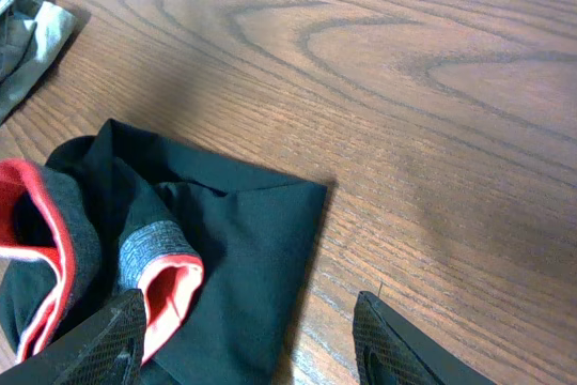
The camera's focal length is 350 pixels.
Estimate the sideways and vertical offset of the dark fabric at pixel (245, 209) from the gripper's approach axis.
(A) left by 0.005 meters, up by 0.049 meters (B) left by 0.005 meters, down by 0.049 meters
(B)
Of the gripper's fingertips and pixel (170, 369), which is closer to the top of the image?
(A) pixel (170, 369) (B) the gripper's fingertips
(B)
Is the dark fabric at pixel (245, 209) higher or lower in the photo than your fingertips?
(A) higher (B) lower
(A)
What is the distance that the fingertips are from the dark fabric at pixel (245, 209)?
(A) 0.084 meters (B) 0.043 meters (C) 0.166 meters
(C)
